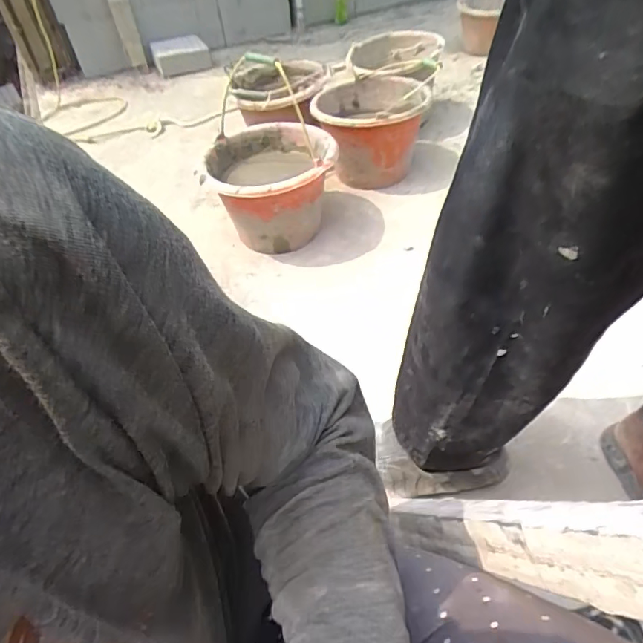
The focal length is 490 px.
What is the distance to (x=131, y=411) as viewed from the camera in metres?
0.146

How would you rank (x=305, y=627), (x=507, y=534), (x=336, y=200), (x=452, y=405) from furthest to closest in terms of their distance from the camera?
(x=336, y=200) → (x=452, y=405) → (x=507, y=534) → (x=305, y=627)

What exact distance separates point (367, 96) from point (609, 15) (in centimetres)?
115.3

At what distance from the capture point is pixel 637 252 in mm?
345

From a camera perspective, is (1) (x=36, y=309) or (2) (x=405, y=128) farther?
(2) (x=405, y=128)

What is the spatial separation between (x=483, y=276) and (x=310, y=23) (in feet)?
7.184

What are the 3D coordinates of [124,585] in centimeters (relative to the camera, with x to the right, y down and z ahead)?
(-7.0, 9.3, 17.2)

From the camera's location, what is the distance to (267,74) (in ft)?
4.118

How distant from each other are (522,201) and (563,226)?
0.108 ft

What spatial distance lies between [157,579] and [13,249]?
0.453ft

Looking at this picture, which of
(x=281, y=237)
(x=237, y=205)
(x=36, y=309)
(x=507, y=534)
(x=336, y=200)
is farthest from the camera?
(x=336, y=200)

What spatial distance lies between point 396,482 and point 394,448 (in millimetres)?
48

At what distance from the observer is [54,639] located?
14.4 cm

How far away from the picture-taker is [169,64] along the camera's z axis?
195.1cm

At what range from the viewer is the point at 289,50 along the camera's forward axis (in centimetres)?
202.6

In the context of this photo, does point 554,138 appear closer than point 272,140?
Yes

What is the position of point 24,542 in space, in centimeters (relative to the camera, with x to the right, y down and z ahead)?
(-8.3, 6.2, 13.7)

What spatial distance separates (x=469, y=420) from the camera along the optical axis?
19.41 inches

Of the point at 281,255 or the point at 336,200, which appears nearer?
the point at 281,255

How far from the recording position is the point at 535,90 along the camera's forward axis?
28.4 centimetres

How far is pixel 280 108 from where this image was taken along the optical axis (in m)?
1.188

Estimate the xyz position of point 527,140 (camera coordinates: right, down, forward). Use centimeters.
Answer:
(13.1, -11.5, 30.8)

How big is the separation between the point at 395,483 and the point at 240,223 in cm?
63.0
